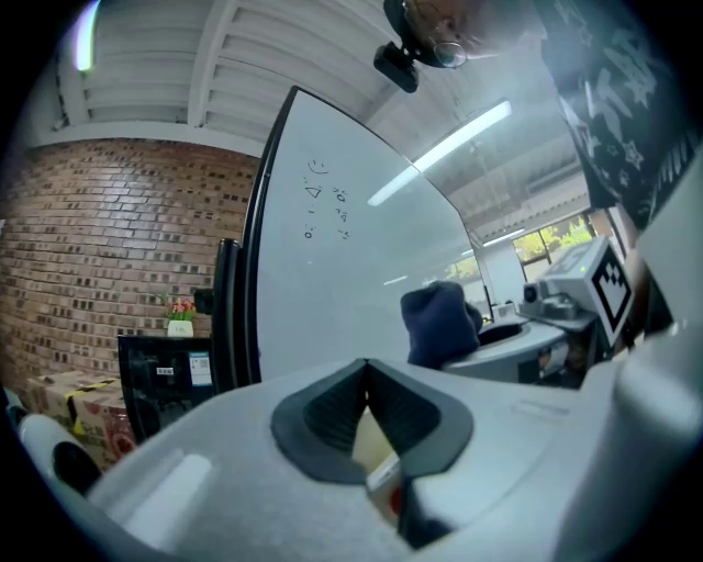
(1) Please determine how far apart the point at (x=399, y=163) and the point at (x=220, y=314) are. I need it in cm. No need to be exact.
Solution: 70cm
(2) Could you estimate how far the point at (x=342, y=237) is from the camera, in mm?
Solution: 248mm
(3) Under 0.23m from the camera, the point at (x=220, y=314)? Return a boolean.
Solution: True
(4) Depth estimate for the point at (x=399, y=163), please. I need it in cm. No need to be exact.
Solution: 55cm
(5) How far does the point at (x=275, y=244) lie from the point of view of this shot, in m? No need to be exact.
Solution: 0.18m
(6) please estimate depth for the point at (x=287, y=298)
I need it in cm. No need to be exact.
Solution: 17cm
